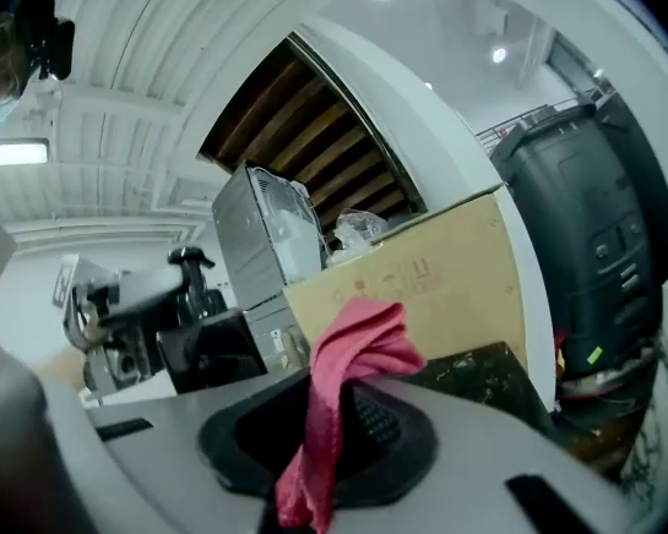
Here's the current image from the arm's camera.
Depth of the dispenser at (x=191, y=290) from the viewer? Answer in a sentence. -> The distance from the camera to the dispenser at (x=191, y=290) is 12.8cm.
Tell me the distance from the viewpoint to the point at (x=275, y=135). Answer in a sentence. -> Looking through the camera, the point at (x=275, y=135) is about 143.2cm away.
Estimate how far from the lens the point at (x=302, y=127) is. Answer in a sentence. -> Looking through the camera, the point at (x=302, y=127) is about 147.5cm away.
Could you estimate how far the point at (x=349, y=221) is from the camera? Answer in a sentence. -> The range from the camera to the point at (x=349, y=221) is 55.7cm.
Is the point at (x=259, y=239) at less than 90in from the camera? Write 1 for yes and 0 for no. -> 1
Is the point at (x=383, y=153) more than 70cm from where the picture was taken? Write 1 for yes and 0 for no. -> 1
